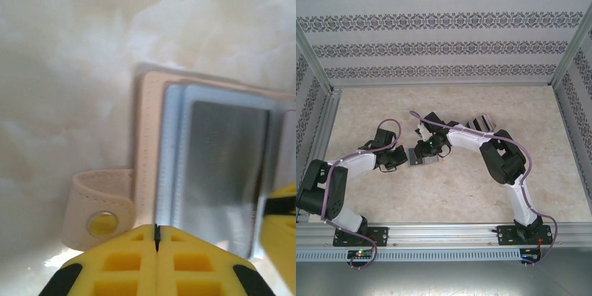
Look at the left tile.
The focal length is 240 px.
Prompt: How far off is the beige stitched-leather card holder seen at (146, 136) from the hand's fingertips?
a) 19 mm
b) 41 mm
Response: b

